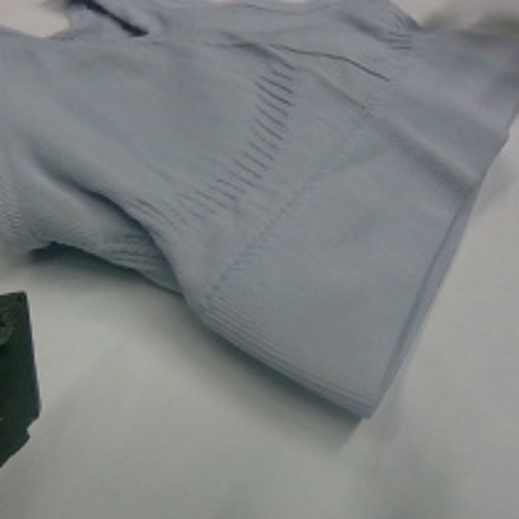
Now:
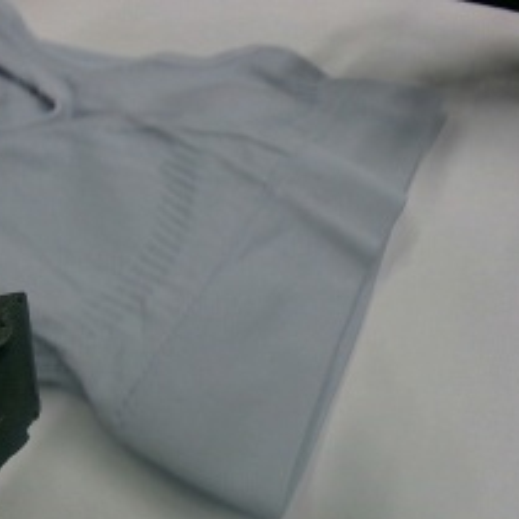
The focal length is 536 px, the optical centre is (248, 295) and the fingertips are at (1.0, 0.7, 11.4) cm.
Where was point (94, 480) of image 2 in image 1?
[178, 362]
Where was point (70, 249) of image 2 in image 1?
[164, 146]
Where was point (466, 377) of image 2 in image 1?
out of view
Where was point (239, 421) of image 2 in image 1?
[330, 320]
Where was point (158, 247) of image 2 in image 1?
[252, 153]
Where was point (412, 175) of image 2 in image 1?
[512, 117]
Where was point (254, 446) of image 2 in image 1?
[345, 345]
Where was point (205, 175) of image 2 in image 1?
[302, 92]
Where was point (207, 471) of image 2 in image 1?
[297, 362]
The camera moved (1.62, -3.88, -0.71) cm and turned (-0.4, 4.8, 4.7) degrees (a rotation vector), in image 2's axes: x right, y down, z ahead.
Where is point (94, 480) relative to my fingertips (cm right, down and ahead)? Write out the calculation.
In image 1: (178, 362)
Lens distortion: small
With the camera's turn undone = (178, 362) rotated by (0.4, -4.8, -4.7) degrees = (138, 367)
Parallax in y = 367 - 480 = -113 px
Pixels from centre = 367 - 295 = 72 px
Depth = (focal length * move down - pixels from centre * move ahead) / parallax = (536 * (-3.88) - 72 * (-0.71)) / (-113) = (-2079.68 - (-51.12)) / (-113) = -2028.56 / (-113) = 18.0 cm
Right of the camera = (x - centre x) * depth / focal length = (94 - 248) * 18.0 / 536 = -5.2 cm
Down from the camera = (y - centre y) * depth / focal length = (480 - 295) * 18.0 / 536 = 6.2 cm
Offset = (right, down, depth) - fingertips = (-5.2, 6.2, 18.0) - (1.0, 0.7, 11.4) = (-6.2, 5.5, 6.6) cm
Between the fingers? no
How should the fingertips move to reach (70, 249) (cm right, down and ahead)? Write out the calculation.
In image 1: (164, 146)
Lens distortion: small
With the camera's turn undone = (164, 146) rotated by (0.4, -4.8, -4.7) degrees = (105, 149)
Parallax in y = 149 - 249 = -100 px
Pixels from centre = 149 - 295 = -146 px
Depth = (focal length * move down - pixels from centre * move ahead) / parallax = (536 * (-3.88) - (-146) * (-0.71)) / (-100) = (-2079.68 - 103.66) / (-100) = -2183.34 / (-100) = 21.8 cm
Right of the camera = (x - centre x) * depth / focal length = (70 - 248) * 21.8 / 536 = -7.2 cm
Down from the camera = (y - centre y) * depth / focal length = (249 - 295) * 21.8 / 536 = -1.9 cm
Offset = (right, down, depth) - fingertips = (-7.2, -1.9, 21.8) - (1.0, 0.7, 11.4) = (-8.2, -2.6, 10.4) cm
Between the fingers? no
